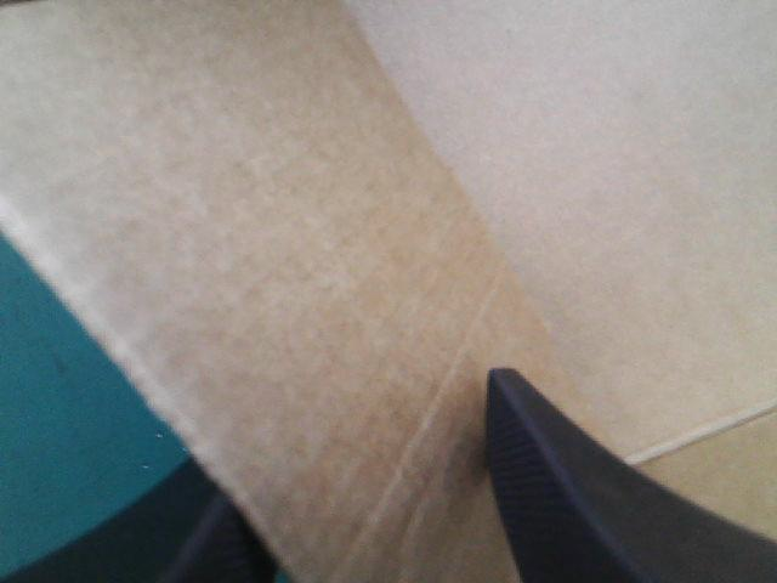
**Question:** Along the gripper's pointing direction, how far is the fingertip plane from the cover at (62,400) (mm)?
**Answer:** 96 mm

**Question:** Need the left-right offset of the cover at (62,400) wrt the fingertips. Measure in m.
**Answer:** left 0.122 m

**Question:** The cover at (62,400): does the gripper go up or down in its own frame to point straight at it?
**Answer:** down

